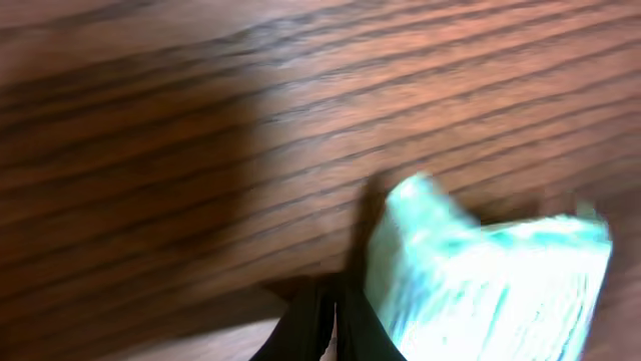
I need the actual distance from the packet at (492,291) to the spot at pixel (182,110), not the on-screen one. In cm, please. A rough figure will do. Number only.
10
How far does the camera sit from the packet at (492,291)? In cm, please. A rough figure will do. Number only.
10
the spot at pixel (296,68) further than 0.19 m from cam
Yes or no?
No
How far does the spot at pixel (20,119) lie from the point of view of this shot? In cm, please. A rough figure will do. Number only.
7
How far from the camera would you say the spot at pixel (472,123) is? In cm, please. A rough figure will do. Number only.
10
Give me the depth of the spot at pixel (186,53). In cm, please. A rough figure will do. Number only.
7
